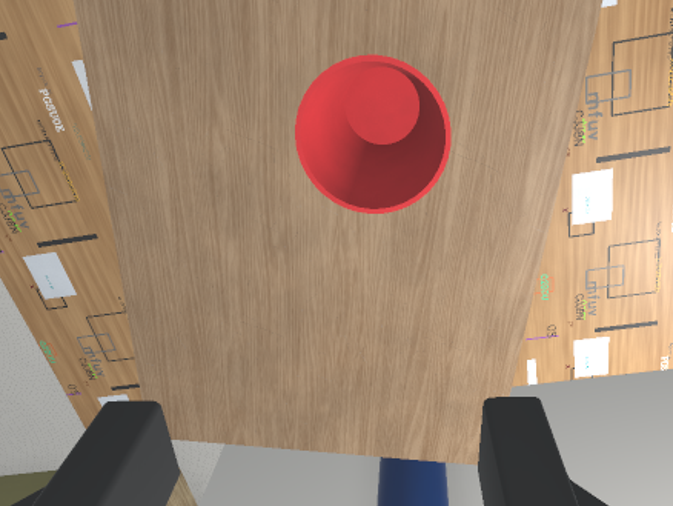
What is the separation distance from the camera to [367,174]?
0.351 metres

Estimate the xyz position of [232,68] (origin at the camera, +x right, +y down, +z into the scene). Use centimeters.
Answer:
(-7.1, -12.8, 39.6)

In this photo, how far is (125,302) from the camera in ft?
1.603

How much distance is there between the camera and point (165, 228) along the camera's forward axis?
454 mm

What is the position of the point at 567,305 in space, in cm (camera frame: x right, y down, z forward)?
(19.7, 4.4, 43.7)

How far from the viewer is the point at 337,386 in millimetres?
500

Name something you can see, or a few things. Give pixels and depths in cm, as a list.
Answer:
- cup (372, 134): 39.7 cm

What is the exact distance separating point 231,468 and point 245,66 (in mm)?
630

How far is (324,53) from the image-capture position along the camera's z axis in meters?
0.383

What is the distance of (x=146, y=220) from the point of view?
453 mm

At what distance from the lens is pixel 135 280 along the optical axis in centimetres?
47.8

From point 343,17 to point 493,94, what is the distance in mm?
115

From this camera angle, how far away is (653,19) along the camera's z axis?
0.346 metres
